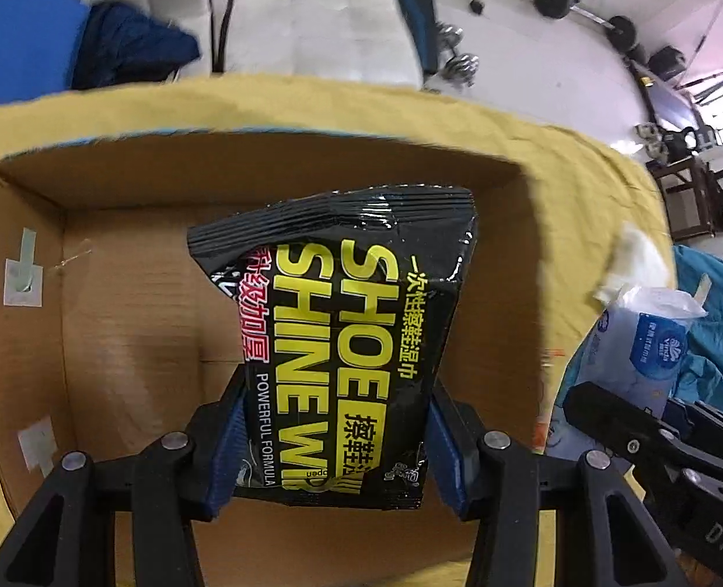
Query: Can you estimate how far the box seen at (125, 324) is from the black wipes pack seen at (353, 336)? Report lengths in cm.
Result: around 22 cm
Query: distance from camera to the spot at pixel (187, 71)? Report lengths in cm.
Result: around 54 cm
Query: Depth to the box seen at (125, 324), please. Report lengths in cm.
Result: around 22 cm
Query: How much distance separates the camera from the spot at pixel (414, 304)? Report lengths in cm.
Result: around 9 cm
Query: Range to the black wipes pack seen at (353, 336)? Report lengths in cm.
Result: around 9 cm
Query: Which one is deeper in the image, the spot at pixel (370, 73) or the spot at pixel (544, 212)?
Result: the spot at pixel (370, 73)
